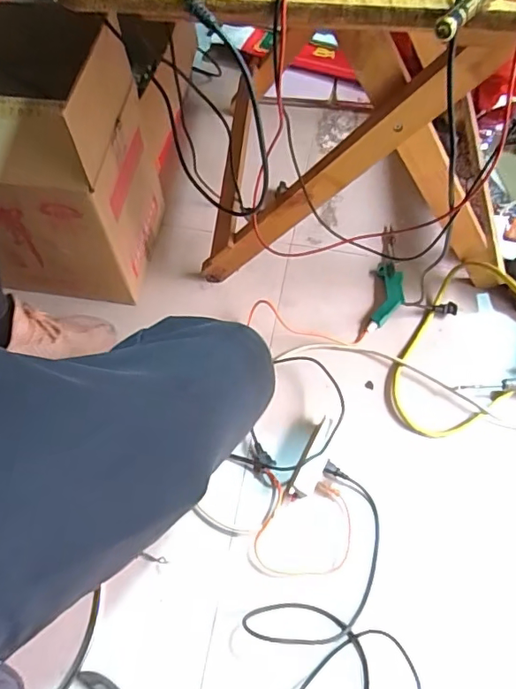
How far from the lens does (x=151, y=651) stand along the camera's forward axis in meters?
0.667

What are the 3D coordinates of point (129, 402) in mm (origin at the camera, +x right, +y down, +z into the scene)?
(-104, 47, 408)

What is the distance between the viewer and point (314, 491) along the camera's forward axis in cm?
74.2

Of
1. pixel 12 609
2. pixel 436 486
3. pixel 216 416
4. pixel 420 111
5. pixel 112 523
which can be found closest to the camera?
pixel 12 609

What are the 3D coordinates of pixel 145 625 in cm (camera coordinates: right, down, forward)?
(-15.0, 37.2, 68.0)

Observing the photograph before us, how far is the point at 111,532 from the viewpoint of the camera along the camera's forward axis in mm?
358

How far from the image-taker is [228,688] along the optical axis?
2.122ft

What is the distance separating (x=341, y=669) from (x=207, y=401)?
453 mm

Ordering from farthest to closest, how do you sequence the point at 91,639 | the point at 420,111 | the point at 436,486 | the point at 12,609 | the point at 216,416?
the point at 436,486 → the point at 91,639 → the point at 420,111 → the point at 216,416 → the point at 12,609

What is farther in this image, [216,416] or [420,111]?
[420,111]

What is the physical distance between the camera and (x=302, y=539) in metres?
0.725

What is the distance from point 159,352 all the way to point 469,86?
1.413ft

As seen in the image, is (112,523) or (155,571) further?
(155,571)

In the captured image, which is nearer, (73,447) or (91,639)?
(73,447)

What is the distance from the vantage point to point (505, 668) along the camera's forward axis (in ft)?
2.195

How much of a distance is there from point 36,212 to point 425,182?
21.44 inches

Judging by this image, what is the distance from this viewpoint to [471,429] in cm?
79.3

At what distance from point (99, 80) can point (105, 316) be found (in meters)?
0.373

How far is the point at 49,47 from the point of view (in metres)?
0.678

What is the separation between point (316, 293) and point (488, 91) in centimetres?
54.0

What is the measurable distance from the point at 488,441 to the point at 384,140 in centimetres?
47.7

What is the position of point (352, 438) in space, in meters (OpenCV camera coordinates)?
(0.148, 0.147, 0.803)

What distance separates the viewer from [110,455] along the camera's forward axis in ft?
1.232
